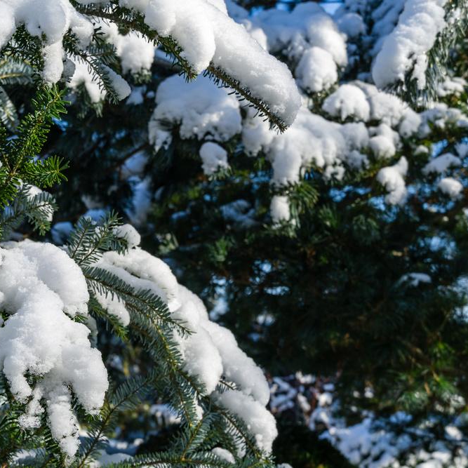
### Looking at this photo, what's the depth of the drooping branch at <184, 64> in m?
Roughly 1.30m.

